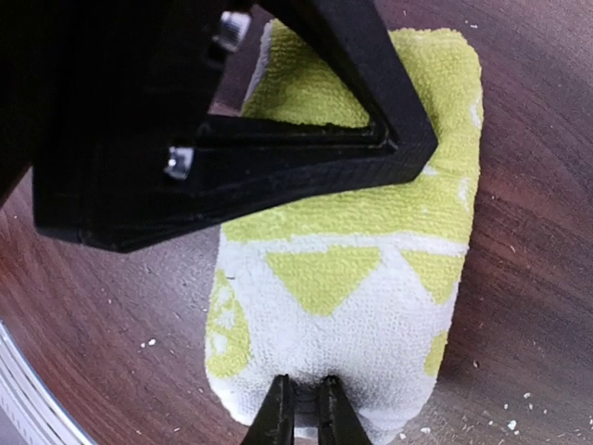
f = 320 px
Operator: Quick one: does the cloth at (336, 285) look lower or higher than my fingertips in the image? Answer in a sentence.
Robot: In the image, the cloth at (336, 285) appears higher than the fingertips.
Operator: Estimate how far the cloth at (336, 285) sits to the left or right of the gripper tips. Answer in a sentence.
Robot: The lateral move that lines the hand up with the cloth at (336, 285) is 0.007 m to the right.
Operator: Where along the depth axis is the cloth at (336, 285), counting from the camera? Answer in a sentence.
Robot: From the viewpoint of this photo, the cloth at (336, 285) is 0.075 m away.
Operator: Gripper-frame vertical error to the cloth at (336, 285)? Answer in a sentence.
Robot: In the gripper's frame, the cloth at (336, 285) sits relative to its pointing line, up or down, at 0.042 m up.
